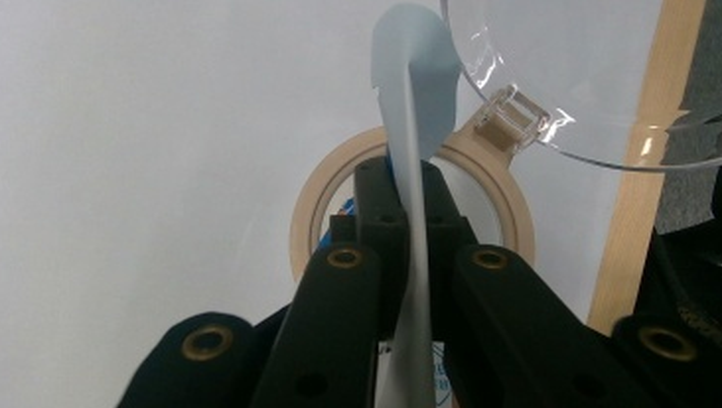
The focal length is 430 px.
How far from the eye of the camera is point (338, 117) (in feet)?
0.79

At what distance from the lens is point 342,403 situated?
5.0 centimetres

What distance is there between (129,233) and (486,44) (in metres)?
0.20

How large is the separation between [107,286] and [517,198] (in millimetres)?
206

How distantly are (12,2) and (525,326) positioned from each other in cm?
30.9

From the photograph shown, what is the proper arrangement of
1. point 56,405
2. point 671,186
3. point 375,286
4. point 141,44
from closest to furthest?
point 375,286 < point 56,405 < point 141,44 < point 671,186

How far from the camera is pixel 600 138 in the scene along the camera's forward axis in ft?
0.39

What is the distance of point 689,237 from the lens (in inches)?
17.98

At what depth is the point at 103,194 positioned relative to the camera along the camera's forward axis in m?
0.23

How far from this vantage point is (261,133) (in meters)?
0.24

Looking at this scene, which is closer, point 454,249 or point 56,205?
point 454,249

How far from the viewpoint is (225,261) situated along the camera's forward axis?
227mm

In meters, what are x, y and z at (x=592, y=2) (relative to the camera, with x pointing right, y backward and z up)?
(0.141, -0.256, 0.122)

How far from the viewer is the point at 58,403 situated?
0.21 m

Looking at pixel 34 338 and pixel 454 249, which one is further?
pixel 34 338

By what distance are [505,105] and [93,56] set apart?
226 mm

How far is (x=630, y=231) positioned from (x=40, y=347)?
324 millimetres

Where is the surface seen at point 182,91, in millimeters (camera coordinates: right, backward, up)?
(-99, -237, 62)

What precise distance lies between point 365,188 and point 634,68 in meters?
0.24

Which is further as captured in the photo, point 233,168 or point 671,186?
point 671,186

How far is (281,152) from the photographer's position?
0.773 feet

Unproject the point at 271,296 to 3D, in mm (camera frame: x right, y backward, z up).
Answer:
(-47, -226, -49)

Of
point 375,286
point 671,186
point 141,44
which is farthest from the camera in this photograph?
point 671,186
